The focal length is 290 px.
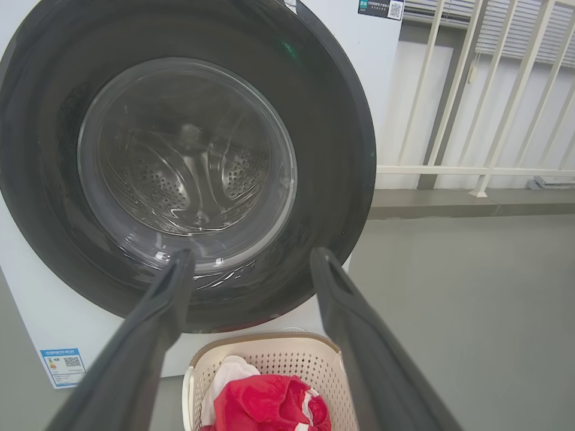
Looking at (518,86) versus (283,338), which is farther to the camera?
(518,86)

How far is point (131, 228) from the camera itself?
45.4 cm

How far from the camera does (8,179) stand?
0.316 m

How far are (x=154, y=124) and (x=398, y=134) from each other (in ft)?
4.722

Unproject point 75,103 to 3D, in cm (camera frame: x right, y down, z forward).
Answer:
(-26.2, -13.9, 32.8)

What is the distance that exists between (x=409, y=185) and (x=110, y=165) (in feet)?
5.771

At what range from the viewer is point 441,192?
6.057 ft

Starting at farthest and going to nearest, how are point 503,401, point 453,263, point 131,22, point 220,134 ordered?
point 453,263
point 503,401
point 220,134
point 131,22

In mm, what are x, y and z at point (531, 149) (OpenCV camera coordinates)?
(1448, -395, 1858)

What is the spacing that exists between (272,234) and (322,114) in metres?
0.201

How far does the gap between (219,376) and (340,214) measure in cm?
35.9

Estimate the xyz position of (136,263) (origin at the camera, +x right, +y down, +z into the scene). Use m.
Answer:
(-0.238, 0.077, 0.440)

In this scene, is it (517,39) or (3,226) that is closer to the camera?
(3,226)

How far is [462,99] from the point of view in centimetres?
161.9

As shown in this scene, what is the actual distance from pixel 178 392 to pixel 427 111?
167.9 centimetres

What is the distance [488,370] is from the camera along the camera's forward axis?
2.442ft

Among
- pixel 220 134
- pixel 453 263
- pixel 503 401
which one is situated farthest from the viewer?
pixel 453 263

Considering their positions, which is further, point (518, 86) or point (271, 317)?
point (518, 86)

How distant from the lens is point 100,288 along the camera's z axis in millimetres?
419

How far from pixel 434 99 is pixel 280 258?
1521mm

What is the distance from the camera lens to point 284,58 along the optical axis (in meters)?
0.356

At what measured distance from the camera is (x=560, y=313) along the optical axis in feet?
3.189

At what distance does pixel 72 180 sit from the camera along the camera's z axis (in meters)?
0.373
